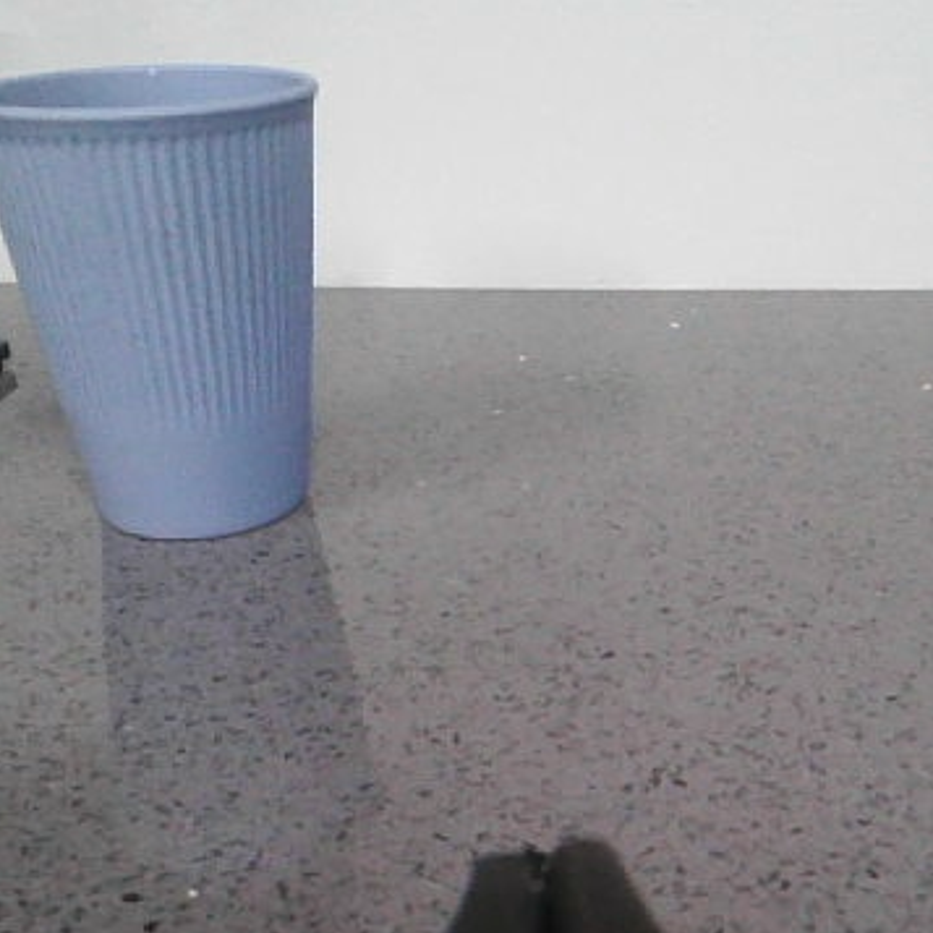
- i wonder if the light blue ribbed cup is wider than 100 millimetres
- no
- Can u tell how long the light blue ribbed cup is
Roughly is fine. Spell it out.
- one hundred twenty-two millimetres
- From this vantage point, how far off is the light blue ribbed cup? Roughly is fine. Spell it out.
- two hundred seventy-seven millimetres
